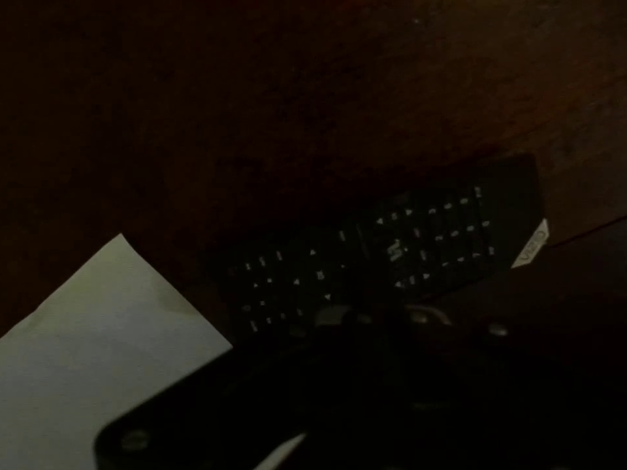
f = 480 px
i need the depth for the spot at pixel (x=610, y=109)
Approximately 24.8 centimeters.
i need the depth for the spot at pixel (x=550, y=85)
Approximately 24.3 centimeters.
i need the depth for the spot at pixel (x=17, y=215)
Approximately 24.8 centimeters.
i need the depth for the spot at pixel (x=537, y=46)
Approximately 23.7 centimeters.
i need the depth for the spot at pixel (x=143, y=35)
Approximately 22.4 centimeters.
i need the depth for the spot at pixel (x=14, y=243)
Approximately 25.3 centimeters.
